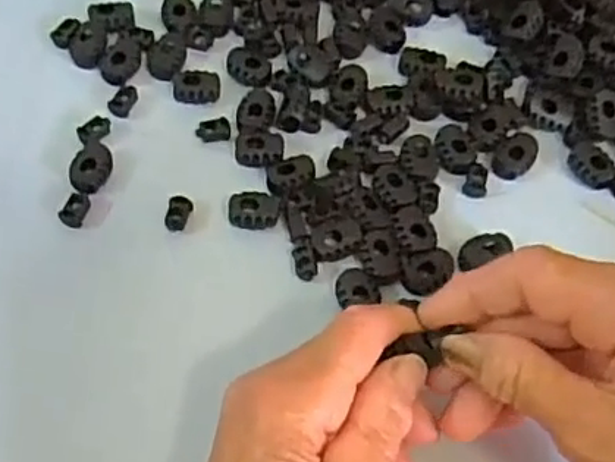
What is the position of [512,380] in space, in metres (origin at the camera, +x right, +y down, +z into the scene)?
(0.065, 0.048, 0.264)

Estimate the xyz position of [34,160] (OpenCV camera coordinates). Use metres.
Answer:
(-0.119, -0.031, 0.358)

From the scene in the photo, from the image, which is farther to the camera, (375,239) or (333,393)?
(375,239)

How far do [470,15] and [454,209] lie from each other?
112 mm

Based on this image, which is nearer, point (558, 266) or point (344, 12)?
point (558, 266)

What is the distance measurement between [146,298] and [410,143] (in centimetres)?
13.4

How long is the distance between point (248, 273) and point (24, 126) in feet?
0.399

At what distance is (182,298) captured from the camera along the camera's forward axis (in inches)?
13.35

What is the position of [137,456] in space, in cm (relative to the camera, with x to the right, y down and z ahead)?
(-6.4, 8.5, 30.6)

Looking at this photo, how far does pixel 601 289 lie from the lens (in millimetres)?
252

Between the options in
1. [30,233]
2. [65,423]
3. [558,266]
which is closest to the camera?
[558,266]

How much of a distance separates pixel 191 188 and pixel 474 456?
0.531ft

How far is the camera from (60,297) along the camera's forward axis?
0.332 meters

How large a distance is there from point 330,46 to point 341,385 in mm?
192

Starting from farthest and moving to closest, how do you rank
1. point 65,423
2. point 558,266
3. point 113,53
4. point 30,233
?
point 113,53 > point 30,233 > point 65,423 > point 558,266

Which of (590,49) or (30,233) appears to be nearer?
(30,233)

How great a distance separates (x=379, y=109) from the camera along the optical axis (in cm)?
38.1

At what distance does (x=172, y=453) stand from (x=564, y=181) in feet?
0.677

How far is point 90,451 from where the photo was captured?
30.6cm

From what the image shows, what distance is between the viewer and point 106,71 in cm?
38.4

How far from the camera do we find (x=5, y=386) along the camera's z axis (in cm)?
31.3

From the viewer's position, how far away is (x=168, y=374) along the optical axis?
1.060 feet

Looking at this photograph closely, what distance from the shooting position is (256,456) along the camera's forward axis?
0.246 m
